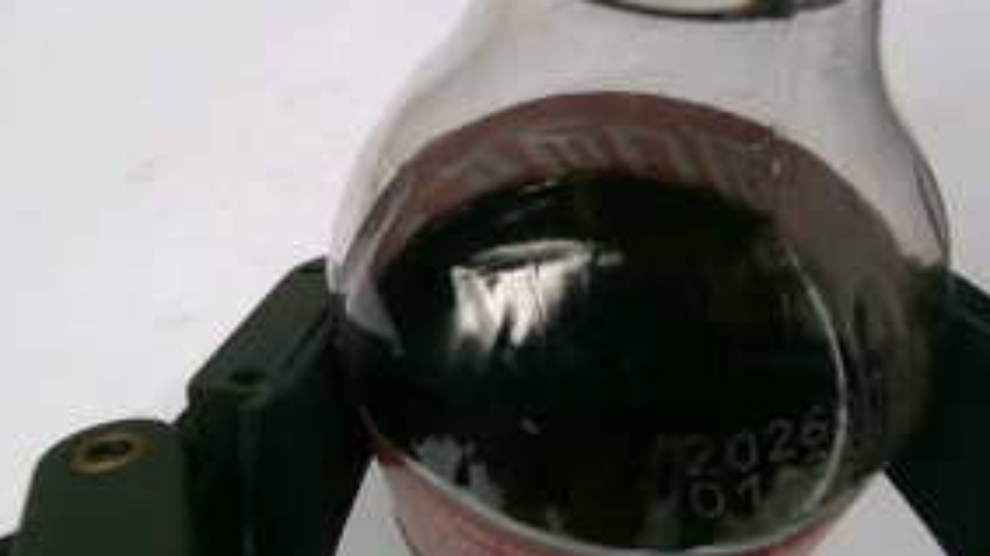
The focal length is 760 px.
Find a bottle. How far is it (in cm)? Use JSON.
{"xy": [638, 274], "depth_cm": 6.5}
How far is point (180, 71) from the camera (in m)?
0.290
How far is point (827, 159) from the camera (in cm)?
6.5
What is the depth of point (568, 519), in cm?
7.1
